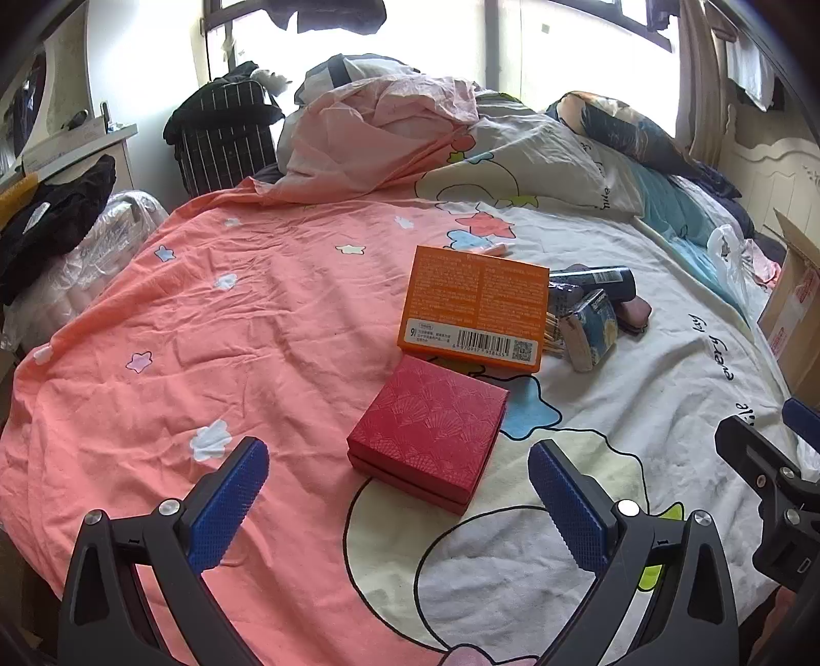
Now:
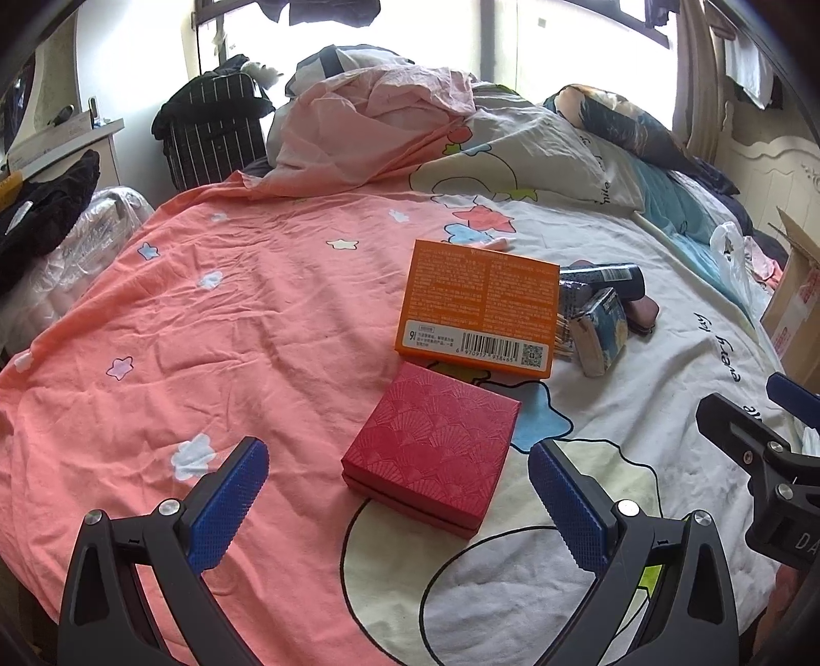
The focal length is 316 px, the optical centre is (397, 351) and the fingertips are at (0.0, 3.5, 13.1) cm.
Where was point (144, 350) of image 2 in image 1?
[163, 346]
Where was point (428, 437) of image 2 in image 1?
[424, 420]
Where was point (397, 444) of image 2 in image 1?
[397, 425]
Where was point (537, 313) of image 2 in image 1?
[528, 312]
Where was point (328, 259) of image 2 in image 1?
[336, 263]
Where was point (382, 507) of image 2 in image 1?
[382, 485]
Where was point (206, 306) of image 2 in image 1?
[222, 305]
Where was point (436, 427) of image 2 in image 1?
[431, 411]
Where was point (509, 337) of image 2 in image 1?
[501, 334]
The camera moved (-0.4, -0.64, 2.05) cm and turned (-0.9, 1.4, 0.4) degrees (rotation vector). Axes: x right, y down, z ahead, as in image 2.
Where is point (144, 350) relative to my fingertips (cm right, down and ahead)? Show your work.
In image 1: (163, 346)
Lens distortion: too large to triangulate
Estimated depth ≈ 21.6 cm
Right of the camera ≈ -22.7 cm
Down from the camera ≈ -0.1 cm
From the fingertips = (right, down, depth) − fingertips = (-22.7, -0.1, 21.6) − (0.0, 3.5, 13.1) = (-22.7, -3.6, 8.5) cm
Between the fingers? no
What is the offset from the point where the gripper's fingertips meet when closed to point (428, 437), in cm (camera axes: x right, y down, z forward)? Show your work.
In image 1: (424, 420)
Lens distortion: too large to triangulate
Estimated depth ≈ 13.9 cm
Right of the camera = (x − centre x) × depth ÷ focal length = (428 − 397) × 13.9 ÷ 316 = 1.4 cm
Down from the camera = (y − centre y) × depth ÷ focal length = (437 − 351) × 13.9 ÷ 316 = 3.8 cm
From the fingertips = (right, down, depth) − fingertips = (1.4, 3.8, 13.9) − (0.0, 3.5, 13.1) = (1.4, 0.3, 0.8) cm
Between the fingers? maybe
